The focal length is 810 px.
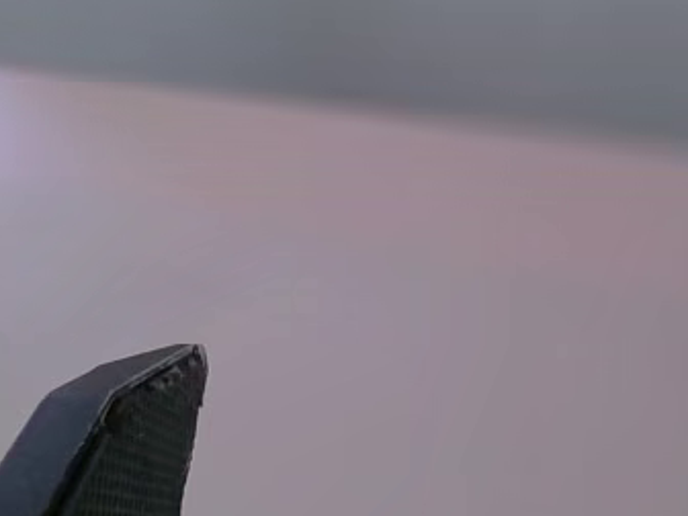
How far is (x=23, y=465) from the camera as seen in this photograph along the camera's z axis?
0.225 feet

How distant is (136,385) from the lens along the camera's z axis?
8.2 cm

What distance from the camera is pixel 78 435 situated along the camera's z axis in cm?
7.1

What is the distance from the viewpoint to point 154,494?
3.34 inches

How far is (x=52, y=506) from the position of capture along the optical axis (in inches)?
2.53

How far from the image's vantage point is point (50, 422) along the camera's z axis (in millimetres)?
74
